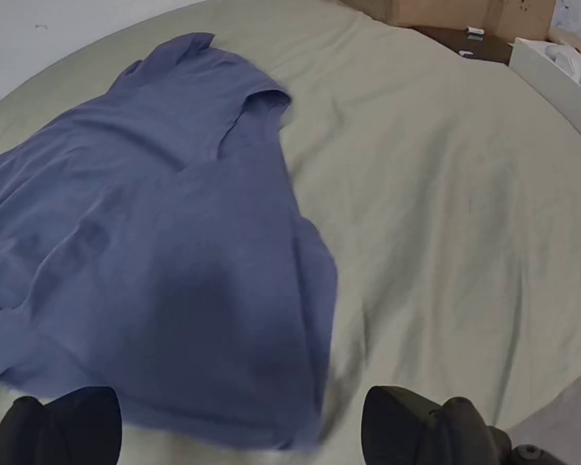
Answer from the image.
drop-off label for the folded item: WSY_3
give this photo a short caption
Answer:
blue garment lying on a pale cloth
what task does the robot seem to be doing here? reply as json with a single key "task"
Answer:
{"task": "folding or spreading out a piece of clothing"}
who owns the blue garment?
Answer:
can't tell from the photo
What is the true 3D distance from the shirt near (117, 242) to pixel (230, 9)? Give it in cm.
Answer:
71.5 cm
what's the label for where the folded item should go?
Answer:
the folded item should go to WSY_3.
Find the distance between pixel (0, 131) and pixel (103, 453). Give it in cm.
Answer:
81.9 cm
